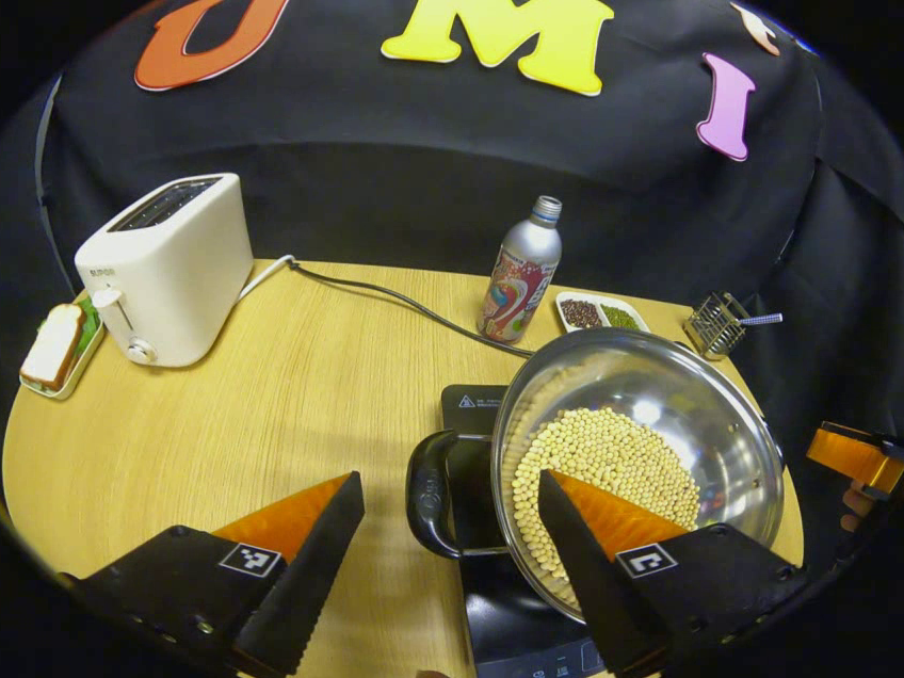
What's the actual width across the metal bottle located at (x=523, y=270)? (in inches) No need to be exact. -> 2 in
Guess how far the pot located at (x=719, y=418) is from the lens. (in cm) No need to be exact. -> 23 cm
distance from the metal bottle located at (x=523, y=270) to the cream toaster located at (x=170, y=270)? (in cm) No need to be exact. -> 32 cm
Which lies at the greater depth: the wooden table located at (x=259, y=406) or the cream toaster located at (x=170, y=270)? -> the wooden table
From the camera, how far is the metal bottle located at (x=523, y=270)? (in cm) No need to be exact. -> 31 cm
